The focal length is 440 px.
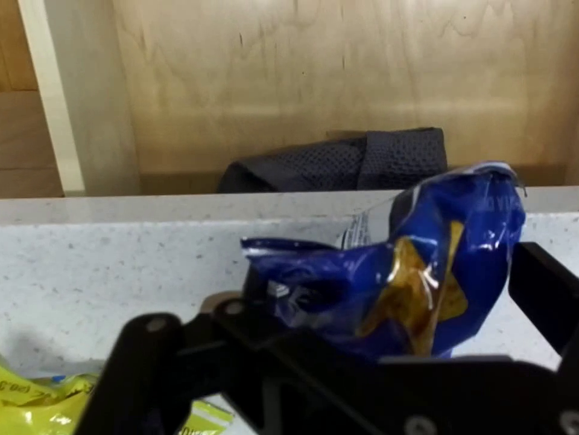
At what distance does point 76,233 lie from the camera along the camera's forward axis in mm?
202

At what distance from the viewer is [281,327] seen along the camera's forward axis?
104mm

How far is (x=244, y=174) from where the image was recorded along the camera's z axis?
32.6 centimetres

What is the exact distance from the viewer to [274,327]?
10.4 centimetres

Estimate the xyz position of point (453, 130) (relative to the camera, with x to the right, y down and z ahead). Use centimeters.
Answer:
(12.6, -6.7, 33.4)

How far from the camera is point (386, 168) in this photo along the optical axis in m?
0.31

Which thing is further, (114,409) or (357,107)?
(357,107)

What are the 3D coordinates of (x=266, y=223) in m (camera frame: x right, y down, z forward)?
(-0.010, 0.003, 0.200)

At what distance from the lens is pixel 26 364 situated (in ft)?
0.76

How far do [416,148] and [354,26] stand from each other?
96mm

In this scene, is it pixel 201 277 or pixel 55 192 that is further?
pixel 55 192

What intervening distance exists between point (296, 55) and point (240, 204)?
0.16 meters

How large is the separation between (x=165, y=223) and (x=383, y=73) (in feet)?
0.67

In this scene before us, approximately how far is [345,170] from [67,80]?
0.18 m

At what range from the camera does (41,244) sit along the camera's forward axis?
20.5cm

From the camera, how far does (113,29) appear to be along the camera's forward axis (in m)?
0.31

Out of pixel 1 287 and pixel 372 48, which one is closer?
pixel 1 287
